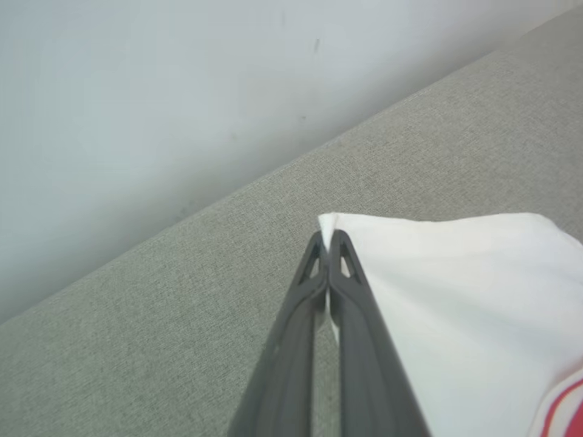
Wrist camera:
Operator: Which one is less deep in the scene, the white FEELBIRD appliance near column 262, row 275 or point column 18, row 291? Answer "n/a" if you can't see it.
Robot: n/a
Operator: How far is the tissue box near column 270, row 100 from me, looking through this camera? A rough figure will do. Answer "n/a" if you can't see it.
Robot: n/a
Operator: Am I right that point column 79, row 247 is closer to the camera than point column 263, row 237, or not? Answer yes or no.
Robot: no
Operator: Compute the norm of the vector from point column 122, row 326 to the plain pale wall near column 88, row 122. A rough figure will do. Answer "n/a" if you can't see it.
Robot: Close to 17 centimeters.
